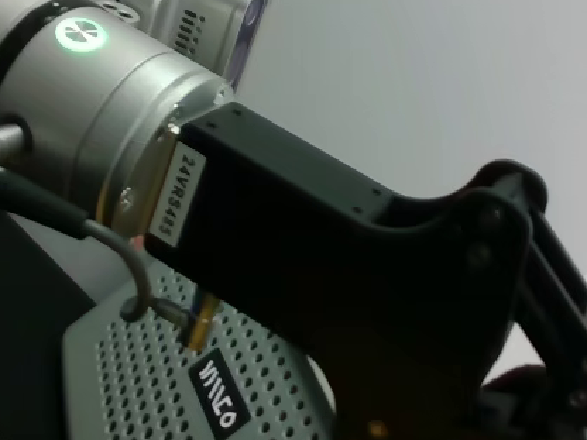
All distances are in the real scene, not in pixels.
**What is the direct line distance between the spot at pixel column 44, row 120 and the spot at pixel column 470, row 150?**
0.533 m

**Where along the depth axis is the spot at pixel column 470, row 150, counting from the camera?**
0.716 m

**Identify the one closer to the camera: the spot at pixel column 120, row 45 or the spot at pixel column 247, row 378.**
the spot at pixel column 120, row 45

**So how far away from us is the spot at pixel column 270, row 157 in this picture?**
0.221 m

